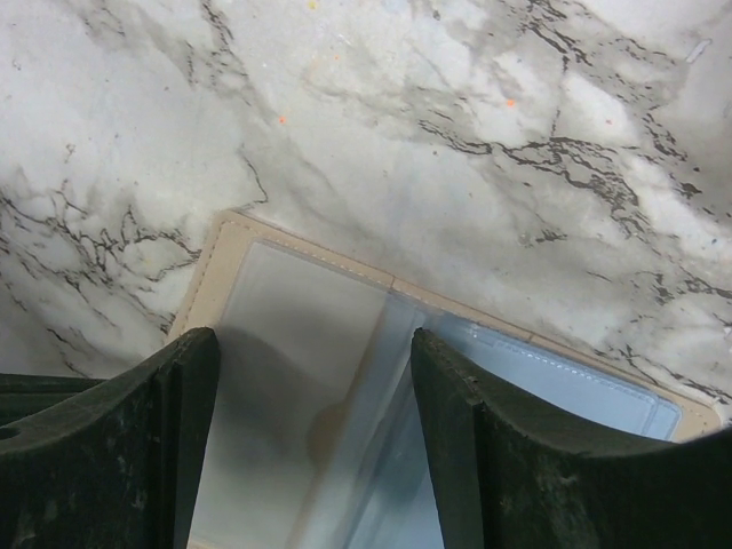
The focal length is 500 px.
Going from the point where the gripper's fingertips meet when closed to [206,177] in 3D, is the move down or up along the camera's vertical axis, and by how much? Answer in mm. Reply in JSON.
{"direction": "up", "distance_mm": 50}

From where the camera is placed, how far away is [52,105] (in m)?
0.153

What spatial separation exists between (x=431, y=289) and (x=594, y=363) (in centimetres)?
5.2

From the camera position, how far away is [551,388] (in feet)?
0.492

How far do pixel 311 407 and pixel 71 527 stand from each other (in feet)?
0.330

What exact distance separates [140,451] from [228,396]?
77 mm

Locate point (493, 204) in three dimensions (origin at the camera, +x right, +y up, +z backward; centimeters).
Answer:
(3.6, 2.0, -14.3)

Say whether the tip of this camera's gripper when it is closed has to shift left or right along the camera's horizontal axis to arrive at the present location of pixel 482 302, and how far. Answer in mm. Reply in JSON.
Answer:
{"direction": "right", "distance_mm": 50}

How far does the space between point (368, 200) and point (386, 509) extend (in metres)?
0.103

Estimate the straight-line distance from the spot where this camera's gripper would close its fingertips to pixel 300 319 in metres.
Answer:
0.010

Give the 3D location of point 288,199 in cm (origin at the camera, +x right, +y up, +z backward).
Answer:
(-2.4, 2.3, -15.0)

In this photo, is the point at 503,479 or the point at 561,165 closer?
the point at 503,479

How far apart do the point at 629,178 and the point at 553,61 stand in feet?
0.123

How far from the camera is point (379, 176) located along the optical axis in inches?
5.71

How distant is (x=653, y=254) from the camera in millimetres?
141

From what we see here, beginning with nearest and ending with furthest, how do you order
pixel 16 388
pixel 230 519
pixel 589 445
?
pixel 589 445, pixel 16 388, pixel 230 519

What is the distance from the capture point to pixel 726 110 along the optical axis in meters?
0.130

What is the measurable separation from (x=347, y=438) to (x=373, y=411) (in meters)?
0.013

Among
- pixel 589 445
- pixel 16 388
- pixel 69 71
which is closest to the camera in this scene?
pixel 589 445

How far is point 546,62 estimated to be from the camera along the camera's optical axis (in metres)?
0.133

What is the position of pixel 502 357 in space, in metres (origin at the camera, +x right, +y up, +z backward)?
(0.040, -0.025, -0.150)

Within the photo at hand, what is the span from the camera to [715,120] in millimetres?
131

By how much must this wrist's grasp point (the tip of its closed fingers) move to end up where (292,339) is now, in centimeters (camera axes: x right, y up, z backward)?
(-0.8, -0.1, -0.9)

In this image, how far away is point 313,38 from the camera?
0.455 feet

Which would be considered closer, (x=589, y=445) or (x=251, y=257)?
(x=589, y=445)

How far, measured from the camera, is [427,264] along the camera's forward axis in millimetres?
149

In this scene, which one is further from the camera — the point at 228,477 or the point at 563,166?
the point at 228,477
